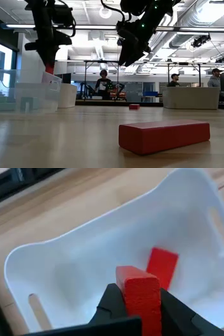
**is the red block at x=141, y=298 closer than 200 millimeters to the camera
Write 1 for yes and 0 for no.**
1

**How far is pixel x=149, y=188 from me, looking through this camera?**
Somewhere near 251 millimeters.

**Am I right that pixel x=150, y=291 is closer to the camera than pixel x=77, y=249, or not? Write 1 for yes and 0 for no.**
1

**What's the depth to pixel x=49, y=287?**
Looks like 257 millimeters.

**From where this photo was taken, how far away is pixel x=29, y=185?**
It's roughly 271 millimeters from the lens.

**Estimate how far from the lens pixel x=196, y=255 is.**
Roughly 239 millimeters from the viewpoint.

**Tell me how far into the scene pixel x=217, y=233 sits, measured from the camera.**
Roughly 237 millimeters.

